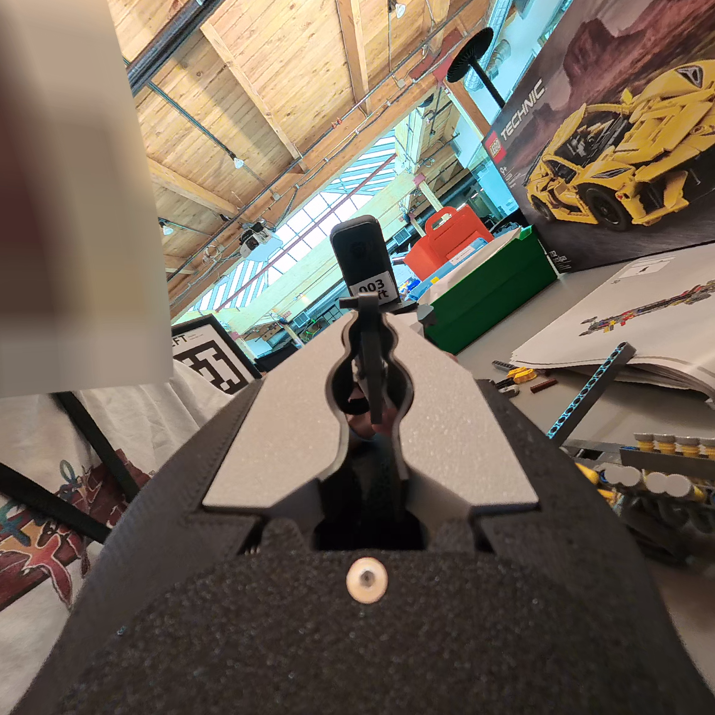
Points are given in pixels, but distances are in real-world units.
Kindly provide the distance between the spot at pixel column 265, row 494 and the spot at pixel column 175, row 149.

4580 mm

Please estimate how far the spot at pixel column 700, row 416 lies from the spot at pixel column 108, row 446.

418 mm

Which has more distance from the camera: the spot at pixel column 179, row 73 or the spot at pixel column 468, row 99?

The spot at pixel column 468, row 99

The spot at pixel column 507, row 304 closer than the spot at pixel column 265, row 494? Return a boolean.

False

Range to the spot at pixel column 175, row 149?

3590 mm

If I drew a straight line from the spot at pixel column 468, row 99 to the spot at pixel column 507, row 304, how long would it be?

5600 mm

